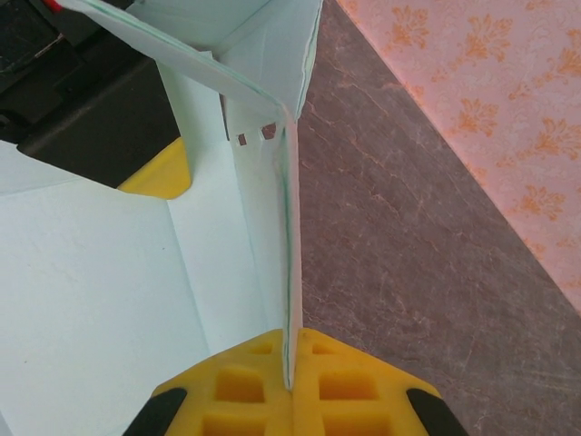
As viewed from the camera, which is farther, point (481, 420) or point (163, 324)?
point (481, 420)

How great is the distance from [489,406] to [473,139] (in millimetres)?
324

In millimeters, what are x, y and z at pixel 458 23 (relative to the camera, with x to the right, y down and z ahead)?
(187, -218, 400)

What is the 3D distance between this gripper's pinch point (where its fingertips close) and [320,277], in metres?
0.246

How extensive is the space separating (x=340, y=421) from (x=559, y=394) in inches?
21.11

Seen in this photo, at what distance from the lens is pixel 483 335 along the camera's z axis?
411mm

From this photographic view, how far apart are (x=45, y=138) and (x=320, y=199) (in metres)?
0.262

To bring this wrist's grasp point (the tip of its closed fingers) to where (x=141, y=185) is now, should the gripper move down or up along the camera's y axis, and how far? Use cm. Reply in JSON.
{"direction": "up", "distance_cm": 4.8}

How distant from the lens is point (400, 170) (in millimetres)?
420

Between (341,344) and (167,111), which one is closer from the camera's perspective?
(341,344)

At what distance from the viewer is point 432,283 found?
0.396m

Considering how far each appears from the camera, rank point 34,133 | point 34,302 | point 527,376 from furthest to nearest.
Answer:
point 527,376
point 34,302
point 34,133

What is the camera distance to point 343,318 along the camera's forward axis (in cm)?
33.7

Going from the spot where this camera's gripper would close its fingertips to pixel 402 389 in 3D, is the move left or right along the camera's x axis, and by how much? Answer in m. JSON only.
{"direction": "right", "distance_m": 0.019}

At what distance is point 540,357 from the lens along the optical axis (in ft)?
1.454

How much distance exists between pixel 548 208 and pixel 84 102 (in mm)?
533

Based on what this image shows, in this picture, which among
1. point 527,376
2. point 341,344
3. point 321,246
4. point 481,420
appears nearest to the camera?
point 341,344

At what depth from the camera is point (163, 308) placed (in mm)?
205

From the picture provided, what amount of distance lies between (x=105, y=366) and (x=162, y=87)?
155mm

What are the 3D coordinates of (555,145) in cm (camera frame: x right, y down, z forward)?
(30.8, -8.2, 41.5)

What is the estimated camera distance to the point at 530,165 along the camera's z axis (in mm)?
446

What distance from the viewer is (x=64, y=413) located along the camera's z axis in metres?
0.193

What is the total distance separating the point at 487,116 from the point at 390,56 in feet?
0.479

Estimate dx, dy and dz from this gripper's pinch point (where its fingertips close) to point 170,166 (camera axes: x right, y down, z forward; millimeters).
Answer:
(-57, -57, 67)

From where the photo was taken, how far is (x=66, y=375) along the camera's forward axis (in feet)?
0.630

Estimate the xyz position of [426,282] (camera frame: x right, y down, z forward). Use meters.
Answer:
(0.146, 0.075, 0.392)

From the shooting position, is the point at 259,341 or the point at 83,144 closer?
the point at 259,341
